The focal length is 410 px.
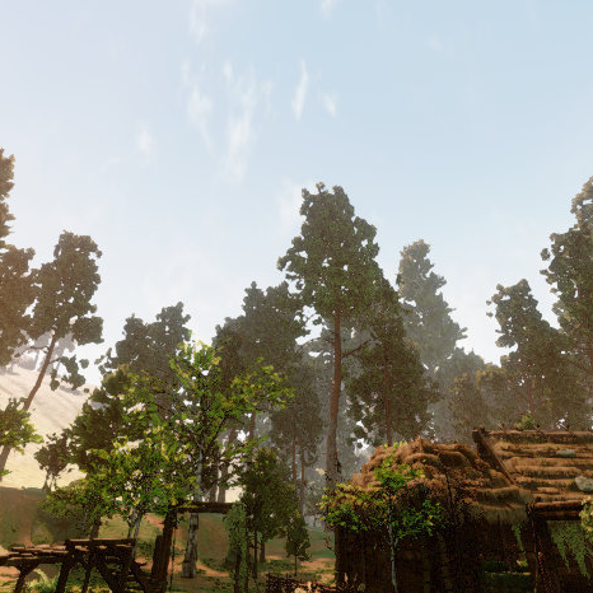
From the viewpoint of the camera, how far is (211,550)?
38.0m

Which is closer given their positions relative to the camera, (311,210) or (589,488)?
(589,488)

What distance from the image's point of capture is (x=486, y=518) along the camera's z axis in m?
15.5

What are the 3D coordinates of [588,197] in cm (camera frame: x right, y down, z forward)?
(5276, -1769, 7655)

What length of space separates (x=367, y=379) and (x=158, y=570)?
136 ft

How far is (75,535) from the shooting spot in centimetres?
3083

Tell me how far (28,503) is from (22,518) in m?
1.63

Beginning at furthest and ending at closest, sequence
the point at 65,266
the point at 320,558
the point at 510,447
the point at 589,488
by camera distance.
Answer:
the point at 65,266 → the point at 320,558 → the point at 510,447 → the point at 589,488

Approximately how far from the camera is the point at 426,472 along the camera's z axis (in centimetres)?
1653

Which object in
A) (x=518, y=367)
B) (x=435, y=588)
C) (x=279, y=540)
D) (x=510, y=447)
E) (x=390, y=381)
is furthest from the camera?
(x=518, y=367)

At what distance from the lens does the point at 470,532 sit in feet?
51.3

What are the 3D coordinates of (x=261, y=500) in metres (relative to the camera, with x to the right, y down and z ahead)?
(-2.33, 13.36, 26.11)

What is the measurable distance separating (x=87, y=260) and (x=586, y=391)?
70309mm

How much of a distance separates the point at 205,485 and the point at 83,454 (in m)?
12.4

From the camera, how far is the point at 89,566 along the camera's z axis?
11.8 metres

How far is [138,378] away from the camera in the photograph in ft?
79.3

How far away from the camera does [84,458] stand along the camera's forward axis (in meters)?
29.7

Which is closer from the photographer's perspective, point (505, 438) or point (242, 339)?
point (505, 438)

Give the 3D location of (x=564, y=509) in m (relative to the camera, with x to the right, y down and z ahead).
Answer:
(6.72, 5.39, 10.38)

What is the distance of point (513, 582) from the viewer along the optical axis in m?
11.5

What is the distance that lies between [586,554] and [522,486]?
10.7 feet

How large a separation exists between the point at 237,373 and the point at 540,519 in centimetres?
5284
